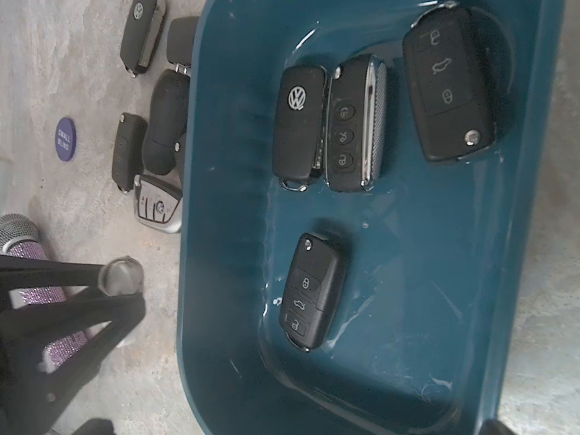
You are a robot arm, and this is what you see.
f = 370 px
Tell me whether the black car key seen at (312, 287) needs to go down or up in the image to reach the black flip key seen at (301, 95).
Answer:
Up.
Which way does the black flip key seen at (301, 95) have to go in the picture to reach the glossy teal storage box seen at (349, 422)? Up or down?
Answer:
Down.
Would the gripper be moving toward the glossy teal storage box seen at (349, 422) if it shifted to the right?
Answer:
Yes.
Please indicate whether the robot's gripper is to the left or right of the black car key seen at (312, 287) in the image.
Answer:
Left.
